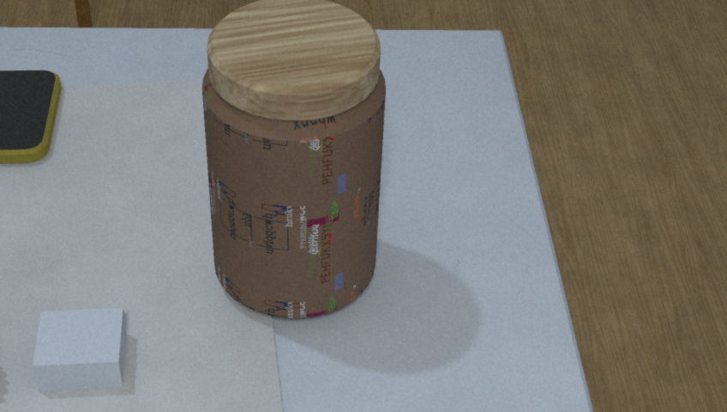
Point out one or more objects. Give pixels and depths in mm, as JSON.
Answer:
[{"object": "jar", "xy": [294, 154], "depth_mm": 417}]

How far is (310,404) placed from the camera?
1.478 ft

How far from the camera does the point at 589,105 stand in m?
2.186

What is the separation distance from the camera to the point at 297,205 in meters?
0.433

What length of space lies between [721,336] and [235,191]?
1454 millimetres

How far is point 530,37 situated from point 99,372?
2.003 meters

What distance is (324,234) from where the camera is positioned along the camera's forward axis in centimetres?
44.6

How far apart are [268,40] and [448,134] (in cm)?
17.8

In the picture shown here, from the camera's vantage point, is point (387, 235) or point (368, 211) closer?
point (368, 211)

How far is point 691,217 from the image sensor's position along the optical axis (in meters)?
1.954

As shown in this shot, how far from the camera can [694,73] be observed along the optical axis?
227.8cm

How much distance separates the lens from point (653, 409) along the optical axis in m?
1.641

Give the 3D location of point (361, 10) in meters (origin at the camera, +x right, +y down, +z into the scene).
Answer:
(-0.004, -0.406, 2.408)

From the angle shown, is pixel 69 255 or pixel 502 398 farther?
pixel 69 255

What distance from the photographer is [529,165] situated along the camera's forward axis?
22.30 inches

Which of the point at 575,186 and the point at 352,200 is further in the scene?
the point at 575,186

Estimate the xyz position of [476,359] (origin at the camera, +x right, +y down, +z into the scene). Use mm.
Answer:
(46, 62, 471)

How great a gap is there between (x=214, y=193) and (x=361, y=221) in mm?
59
